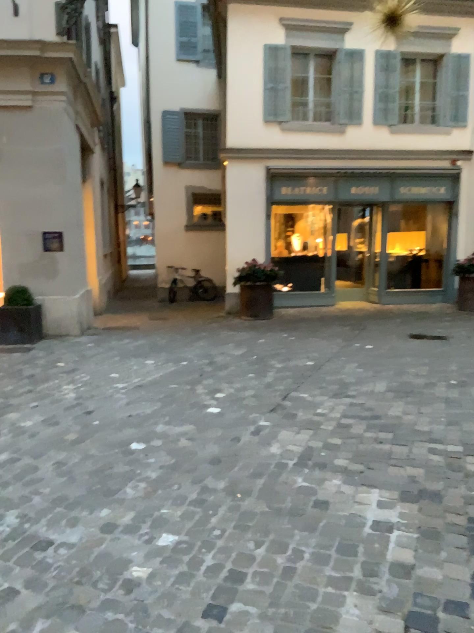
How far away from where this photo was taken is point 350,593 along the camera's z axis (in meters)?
2.03

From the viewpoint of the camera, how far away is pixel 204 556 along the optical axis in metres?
2.27

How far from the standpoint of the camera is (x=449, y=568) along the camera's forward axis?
2.17m

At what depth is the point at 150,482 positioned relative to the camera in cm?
294

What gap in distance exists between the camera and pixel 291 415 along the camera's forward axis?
400 cm

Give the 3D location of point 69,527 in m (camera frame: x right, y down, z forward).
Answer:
(-0.79, 1.03, 2.51)

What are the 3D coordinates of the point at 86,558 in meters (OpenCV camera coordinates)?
(-0.64, 1.07, 2.27)

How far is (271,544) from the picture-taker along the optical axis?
234 cm

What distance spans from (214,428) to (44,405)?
1.50m

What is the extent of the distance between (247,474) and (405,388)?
2.15 m

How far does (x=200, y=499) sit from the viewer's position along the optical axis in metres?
2.75

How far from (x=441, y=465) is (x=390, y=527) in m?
0.78

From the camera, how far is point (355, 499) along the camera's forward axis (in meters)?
2.71

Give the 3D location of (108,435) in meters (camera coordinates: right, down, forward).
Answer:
(-0.88, 0.86, 3.62)

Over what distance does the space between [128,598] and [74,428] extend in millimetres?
1924

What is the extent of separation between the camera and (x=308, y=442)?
3.47 metres
